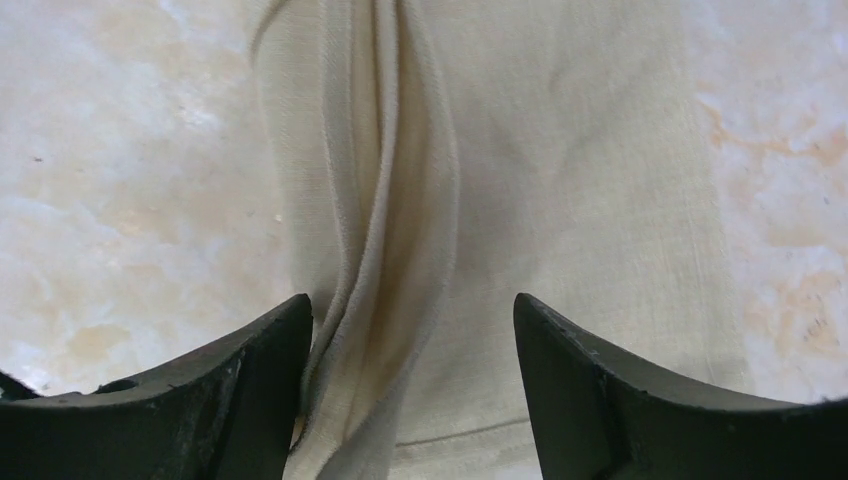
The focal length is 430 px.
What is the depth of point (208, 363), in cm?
8.5
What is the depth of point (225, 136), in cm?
17.0
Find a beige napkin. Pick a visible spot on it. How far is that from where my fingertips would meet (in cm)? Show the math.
Where the fingertips would meet: pixel (412, 302), depth ≈ 14.9 cm
Beige napkin: pixel (493, 165), depth ≈ 17.8 cm
Forward = object depth - fingertip depth = 17.8 - 14.9 = 2.9 cm
Right of the fingertips ≈ 3.2 cm
Down from the fingertips ≈ -5.2 cm
Straight-line distance = √(forward² + right² + down²) = √(2.9² + 3.2² + (-5.2)²) = 6.8 cm
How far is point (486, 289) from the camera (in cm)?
18.1
